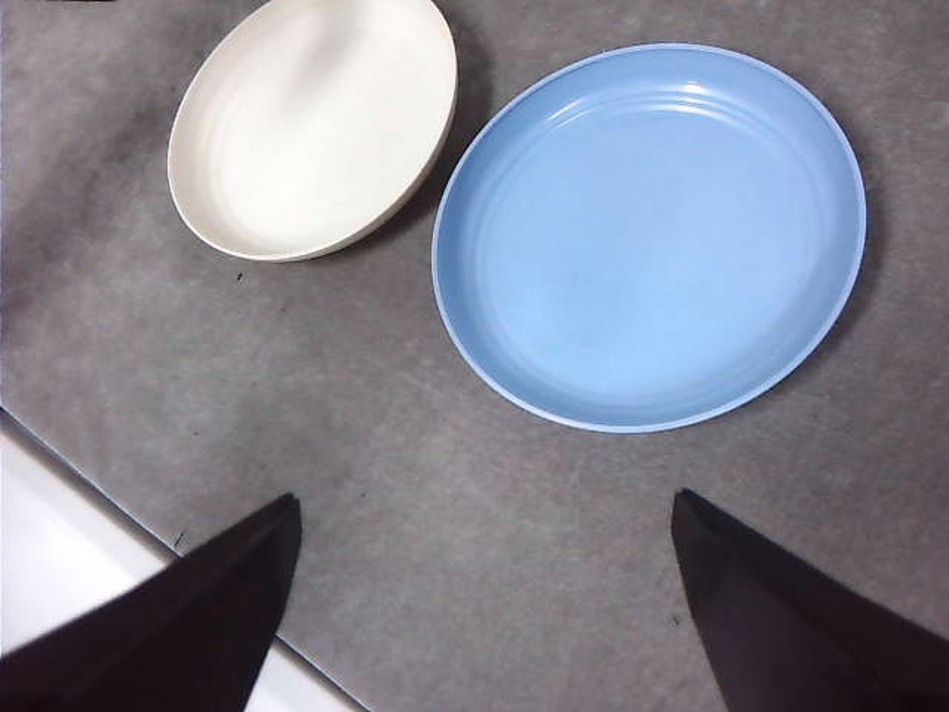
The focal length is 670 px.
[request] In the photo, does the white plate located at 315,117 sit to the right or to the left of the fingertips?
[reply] left
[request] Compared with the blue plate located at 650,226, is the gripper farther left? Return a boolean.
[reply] true
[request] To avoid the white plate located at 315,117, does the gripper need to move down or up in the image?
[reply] down
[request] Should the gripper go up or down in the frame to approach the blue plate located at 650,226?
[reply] up
